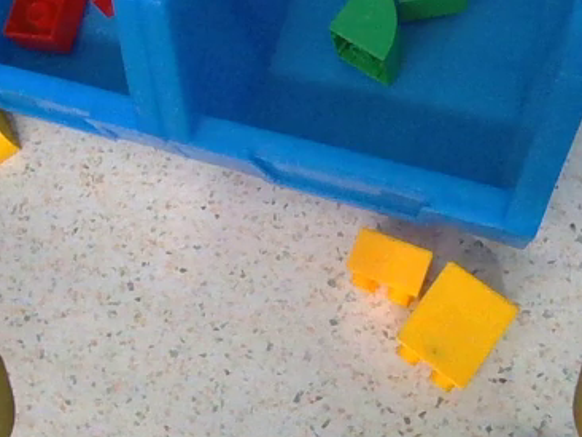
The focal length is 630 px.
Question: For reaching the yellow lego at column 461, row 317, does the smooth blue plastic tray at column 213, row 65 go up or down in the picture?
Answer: down

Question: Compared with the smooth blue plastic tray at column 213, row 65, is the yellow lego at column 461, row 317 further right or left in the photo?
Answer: right

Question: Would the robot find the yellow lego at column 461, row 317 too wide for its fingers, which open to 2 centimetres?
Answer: yes

